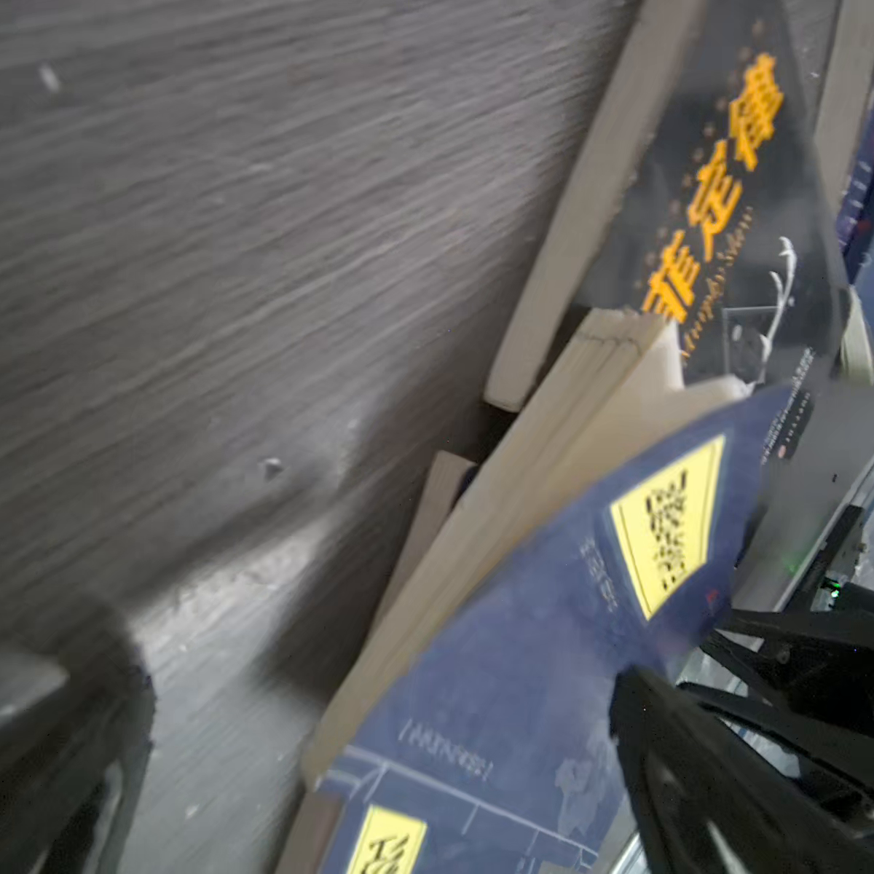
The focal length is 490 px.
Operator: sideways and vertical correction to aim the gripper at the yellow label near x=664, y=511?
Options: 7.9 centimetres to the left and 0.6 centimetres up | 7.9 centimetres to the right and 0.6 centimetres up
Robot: 7.9 centimetres to the right and 0.6 centimetres up
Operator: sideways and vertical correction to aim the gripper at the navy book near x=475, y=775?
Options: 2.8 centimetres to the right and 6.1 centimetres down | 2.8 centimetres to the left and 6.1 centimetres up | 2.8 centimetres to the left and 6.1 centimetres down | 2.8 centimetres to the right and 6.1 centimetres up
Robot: 2.8 centimetres to the right and 6.1 centimetres down
